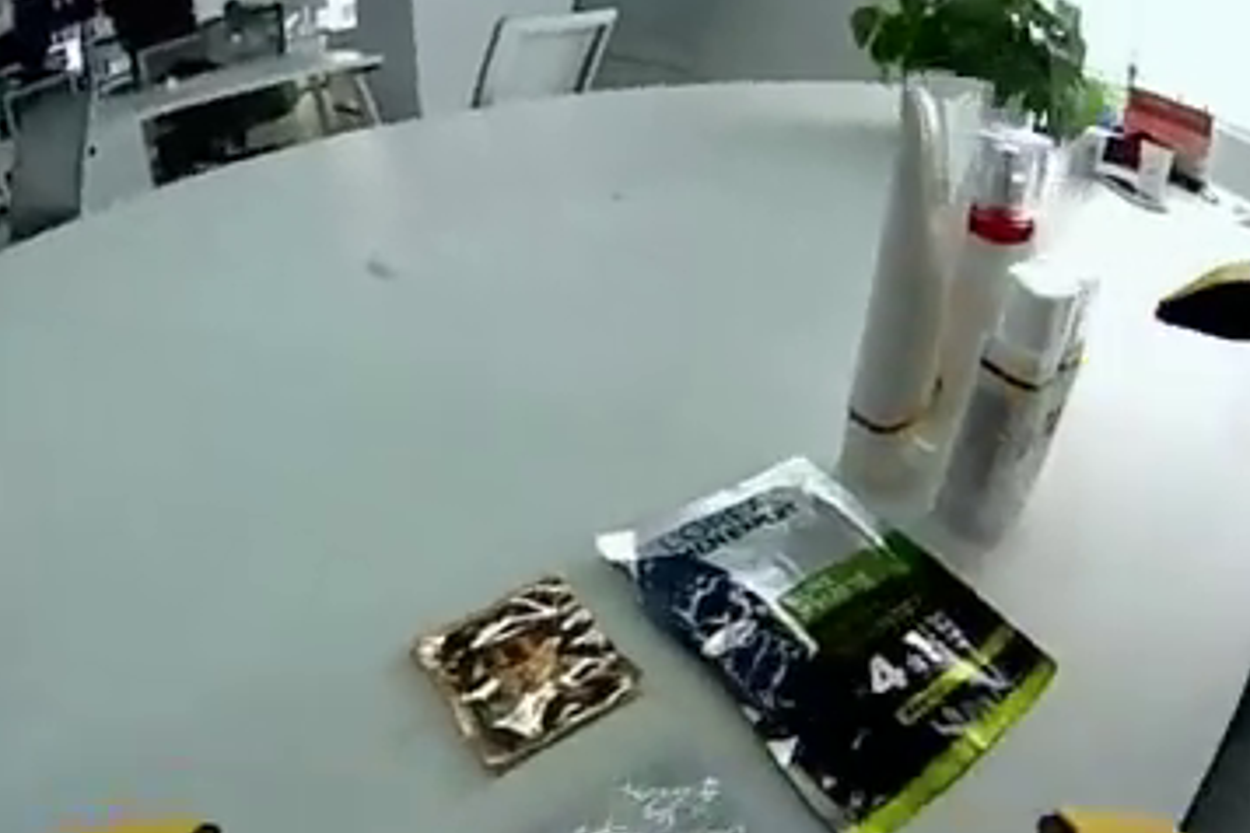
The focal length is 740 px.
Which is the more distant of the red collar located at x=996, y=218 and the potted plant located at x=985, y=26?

potted plant

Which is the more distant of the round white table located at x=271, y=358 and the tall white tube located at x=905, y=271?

round white table

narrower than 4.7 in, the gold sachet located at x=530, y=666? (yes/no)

yes

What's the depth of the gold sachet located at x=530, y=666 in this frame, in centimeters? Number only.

25.8

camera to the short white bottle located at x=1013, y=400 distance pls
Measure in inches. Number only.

10.2

